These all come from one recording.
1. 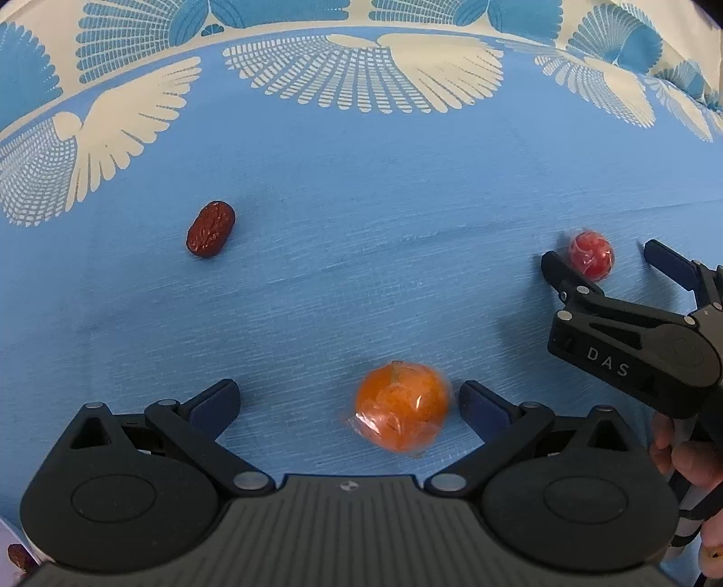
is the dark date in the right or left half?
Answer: left
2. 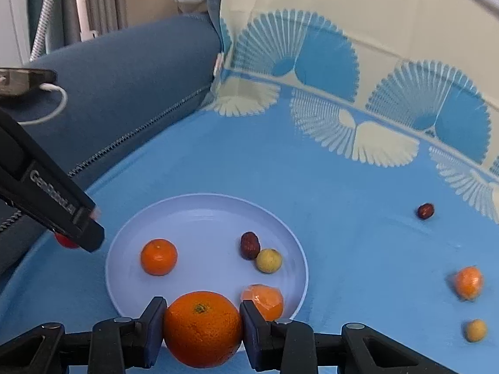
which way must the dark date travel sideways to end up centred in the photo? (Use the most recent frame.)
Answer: left
